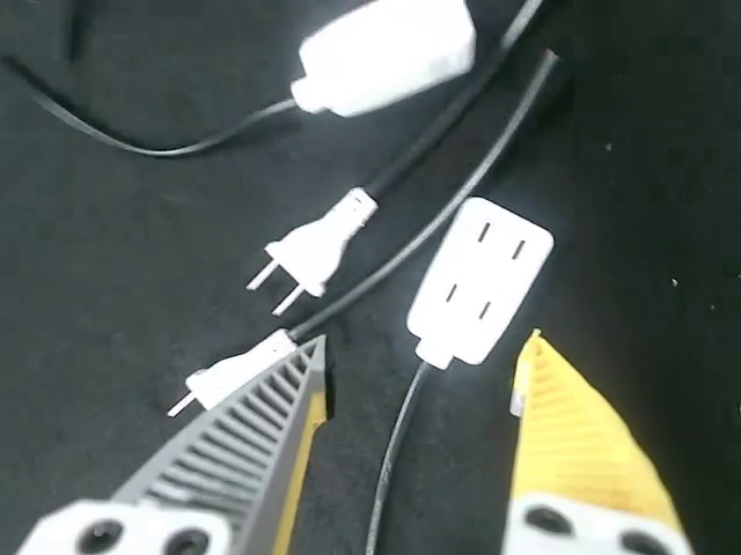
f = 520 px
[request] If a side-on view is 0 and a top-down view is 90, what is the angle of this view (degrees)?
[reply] 83
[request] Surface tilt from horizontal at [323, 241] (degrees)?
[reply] 15
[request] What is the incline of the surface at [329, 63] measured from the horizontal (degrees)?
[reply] 21
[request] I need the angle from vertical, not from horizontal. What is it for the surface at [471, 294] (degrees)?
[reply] 87
